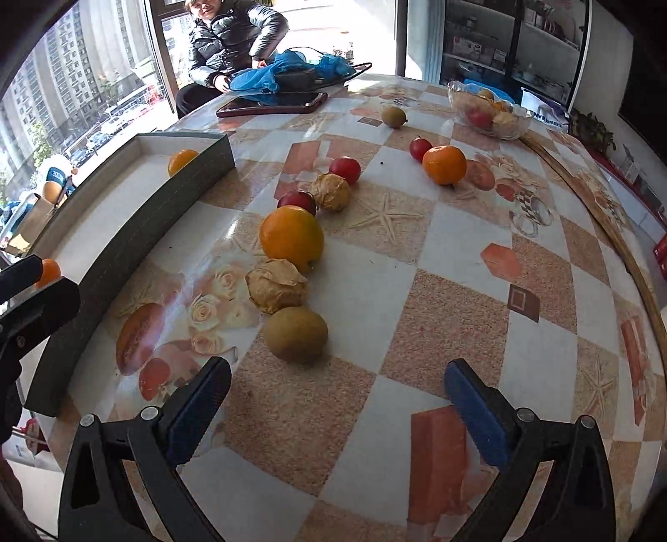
Input: A point one quarter of the way from the yellow round fruit at (x=184, y=156) toward the smooth orange fruit at (x=290, y=234) lies on which side of the yellow round fruit at (x=184, y=156), right or left? Answer in JSON.
Output: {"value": "right"}
Input: Turn this picture upside down. Is the yellow round fruit at (x=184, y=156) then on the left or right of the smooth orange fruit at (x=290, y=234)? Answer in JSON.
Output: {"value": "right"}
Input: Suppose we store range-from-camera for the tan fruit at (x=295, y=334) and the yellow round fruit at (x=184, y=156). Which gets the minimum of the two ranges, the tan fruit at (x=295, y=334) or the yellow round fruit at (x=184, y=156)? Answer in JSON.
Output: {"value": "the tan fruit"}
